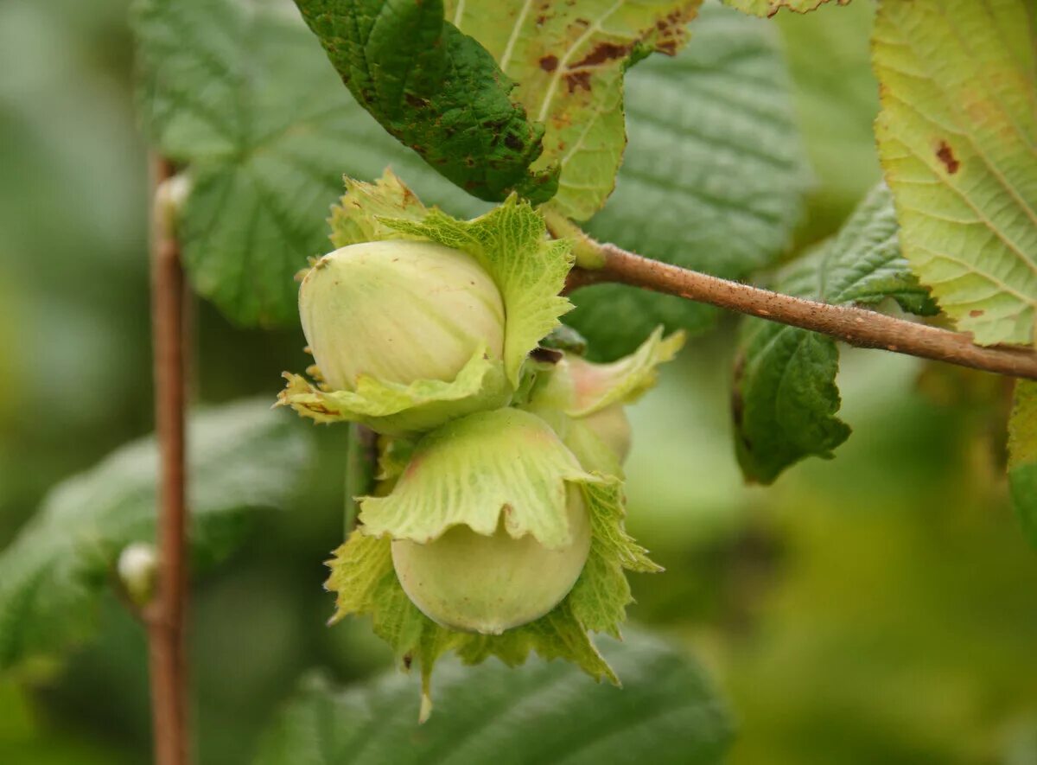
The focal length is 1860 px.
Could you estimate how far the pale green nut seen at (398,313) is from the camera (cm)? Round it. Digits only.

15

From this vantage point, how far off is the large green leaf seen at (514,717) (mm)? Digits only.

232

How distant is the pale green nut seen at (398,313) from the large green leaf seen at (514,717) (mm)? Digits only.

94

